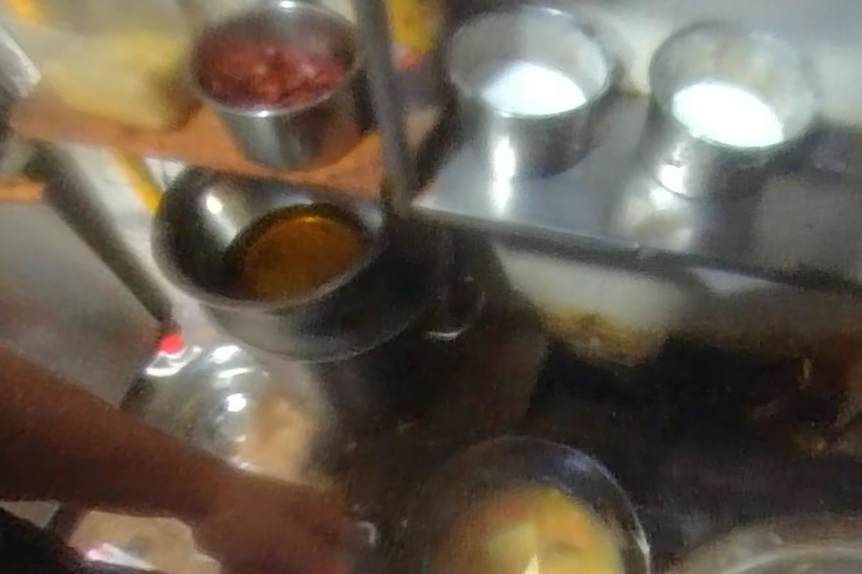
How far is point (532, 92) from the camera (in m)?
0.682
